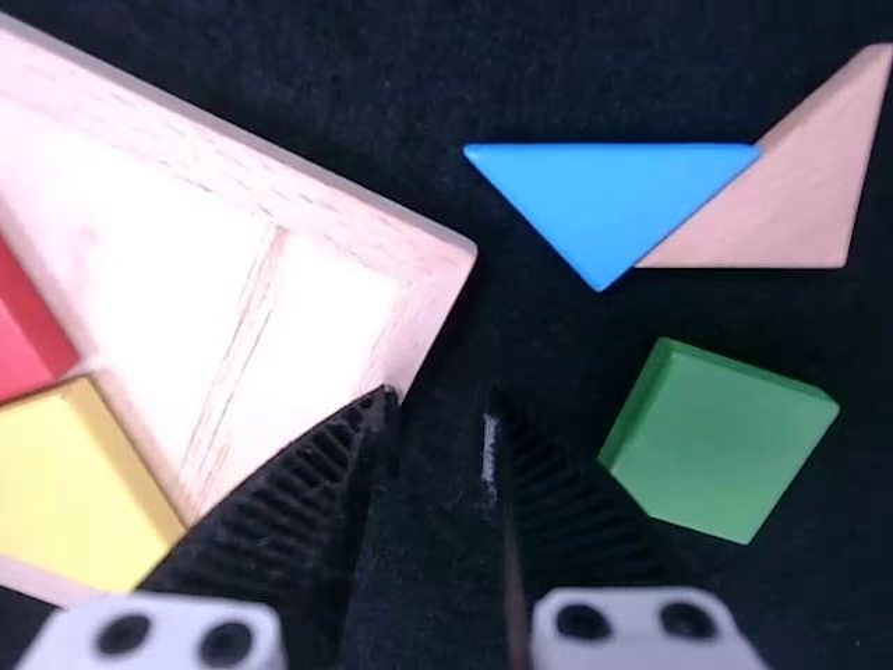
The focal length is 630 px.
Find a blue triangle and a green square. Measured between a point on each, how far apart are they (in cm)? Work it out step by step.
Blue triangle: at (606, 203), depth ≈ 10.7 cm
Green square: at (715, 433), depth ≈ 12.2 cm
Offset across the image ≈ 4.8 cm
Depth offset = 12.2 - 10.7 = 1.5 cm
Distance = sqrt(offset across the image^2 + depth offset^2) = sqrt(4.8^2 + 1.5^2) = 5.0 cm
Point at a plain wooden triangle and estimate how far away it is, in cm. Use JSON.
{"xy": [786, 215], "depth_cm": 10.6}
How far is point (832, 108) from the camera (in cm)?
9.9
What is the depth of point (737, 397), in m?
0.119
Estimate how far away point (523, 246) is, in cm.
11.8
